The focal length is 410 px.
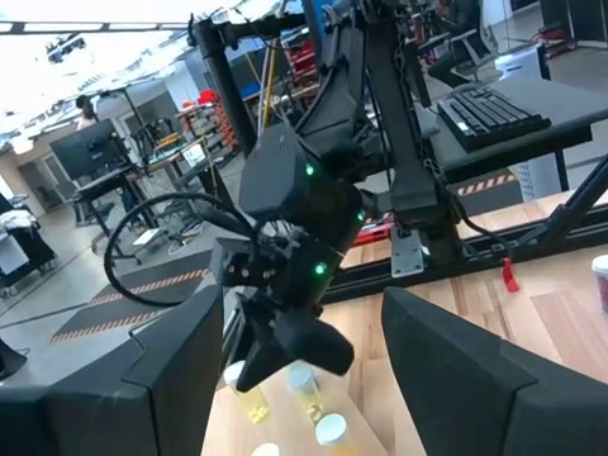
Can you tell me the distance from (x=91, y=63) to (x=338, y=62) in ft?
17.280

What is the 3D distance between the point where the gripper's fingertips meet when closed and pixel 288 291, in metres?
0.257

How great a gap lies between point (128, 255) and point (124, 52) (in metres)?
2.474

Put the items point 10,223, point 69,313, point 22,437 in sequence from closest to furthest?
1. point 22,437
2. point 69,313
3. point 10,223

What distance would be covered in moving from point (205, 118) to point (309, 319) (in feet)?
15.977

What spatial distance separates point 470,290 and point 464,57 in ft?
11.186

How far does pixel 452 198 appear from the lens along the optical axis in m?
0.594

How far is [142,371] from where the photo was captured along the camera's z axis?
60mm

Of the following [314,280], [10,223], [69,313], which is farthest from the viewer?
[10,223]

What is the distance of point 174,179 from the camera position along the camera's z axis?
169.63 inches

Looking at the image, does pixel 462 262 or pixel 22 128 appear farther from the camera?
pixel 22 128

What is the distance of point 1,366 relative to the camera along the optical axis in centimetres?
285.3

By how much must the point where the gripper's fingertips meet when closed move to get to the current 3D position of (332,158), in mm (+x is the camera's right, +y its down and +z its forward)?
(24, -80, 254)

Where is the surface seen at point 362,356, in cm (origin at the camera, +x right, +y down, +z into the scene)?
(7.7, 17.2, 55.6)

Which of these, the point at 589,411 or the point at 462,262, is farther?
the point at 462,262

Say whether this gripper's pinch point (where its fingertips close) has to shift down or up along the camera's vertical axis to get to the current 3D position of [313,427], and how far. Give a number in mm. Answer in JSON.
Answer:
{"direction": "down", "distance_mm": 185}

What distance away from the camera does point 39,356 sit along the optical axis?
2980mm

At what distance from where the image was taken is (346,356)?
1.051 feet

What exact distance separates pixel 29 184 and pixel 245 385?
560.9 cm

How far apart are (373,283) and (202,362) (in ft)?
1.998

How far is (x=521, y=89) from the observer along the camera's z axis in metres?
1.080

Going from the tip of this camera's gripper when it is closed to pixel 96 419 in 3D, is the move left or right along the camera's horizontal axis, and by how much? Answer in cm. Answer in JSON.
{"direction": "left", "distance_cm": 2.2}

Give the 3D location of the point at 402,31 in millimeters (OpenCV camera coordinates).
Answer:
(116, -236, 503)

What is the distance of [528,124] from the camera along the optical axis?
0.840m

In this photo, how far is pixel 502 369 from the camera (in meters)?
0.066

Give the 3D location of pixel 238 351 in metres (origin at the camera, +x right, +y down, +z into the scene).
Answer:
(-0.066, 0.124, 0.405)

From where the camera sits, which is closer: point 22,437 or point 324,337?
point 22,437
